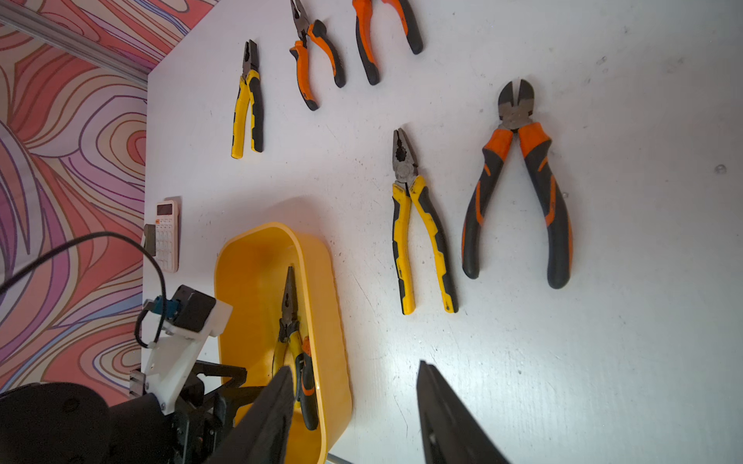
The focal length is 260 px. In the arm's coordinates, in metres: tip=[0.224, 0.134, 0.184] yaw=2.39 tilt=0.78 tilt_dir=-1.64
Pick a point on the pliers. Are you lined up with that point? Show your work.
Pliers: at (514, 115)
Going straight down, the gripper lands at: (461, 310)
Error right in the picture: about 0.052 m
Error up in the picture: about 0.155 m
Picture right, in the arm's axes = (cos(yaw), sin(yaw)) = (cos(2.39), sin(2.39)) = (-0.731, 0.683)
Picture up, in the arm's axes = (-sin(yaw), cos(yaw)) = (-0.683, -0.731)
Move = error right * picture right + error up * picture up = 0.052 * (-0.731, 0.683) + 0.155 * (-0.683, -0.731) = (-0.144, -0.078) m
Goal = tip + move = (0.224, 0.134) + (-0.144, -0.078) = (0.080, 0.056) m
Distance to move = sqrt((-0.144)^2 + (-0.078)^2) = 0.164 m
Lined up (within 0.02 m)? 0.164 >= 0.02, so no
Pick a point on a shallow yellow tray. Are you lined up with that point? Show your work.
Shallow yellow tray: at (256, 256)
Going straight down, the gripper lands at: (461, 310)
Error right in the picture: about -0.278 m
Error up in the picture: about 0.048 m
Picture right, in the arm's axes = (cos(yaw), sin(yaw)) = (cos(2.39), sin(2.39)) = (-0.731, 0.683)
Picture up, in the arm's axes = (-sin(yaw), cos(yaw)) = (-0.683, -0.731)
Move = error right * picture right + error up * picture up = -0.278 * (-0.731, 0.683) + 0.048 * (-0.683, -0.731) = (0.170, -0.225) m
Goal = tip + move = (0.224, 0.134) + (0.170, -0.225) = (0.394, -0.091) m
Distance to move = sqrt(0.170^2 + (-0.225)^2) = 0.282 m
Lined up (within 0.02 m)? 0.282 >= 0.02, so no
